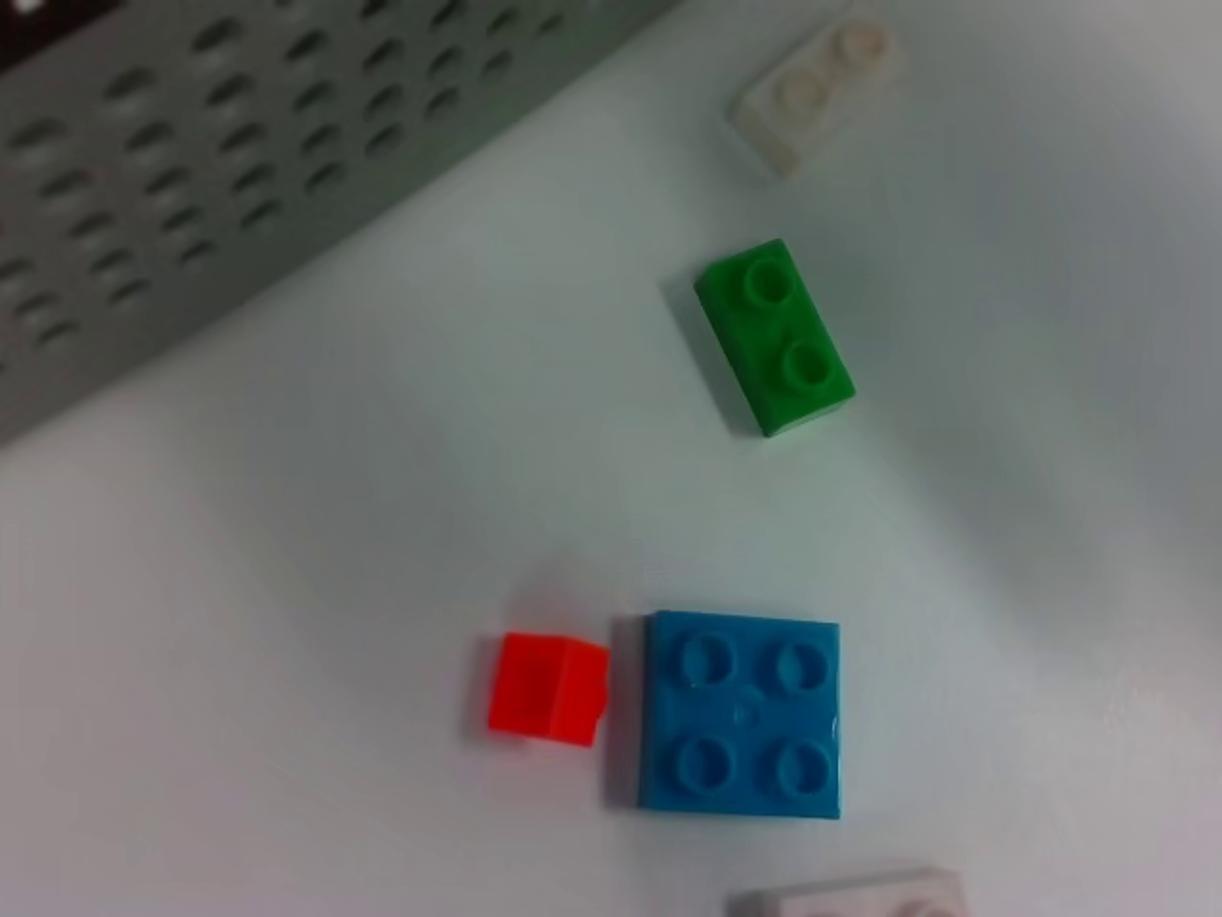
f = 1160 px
the red block at (548, 692) real width (cm) = 1.8
the small green block at (753, 295) end-to-end length (cm) = 3.1
the grey basket at (193, 144) vs the red block at (548, 692) farther = red block
the small green block at (753, 295) physical width (cm) = 1.7
3D distance between the small green block at (753, 295) and the white block at (842, 67) (cm) = 4.9
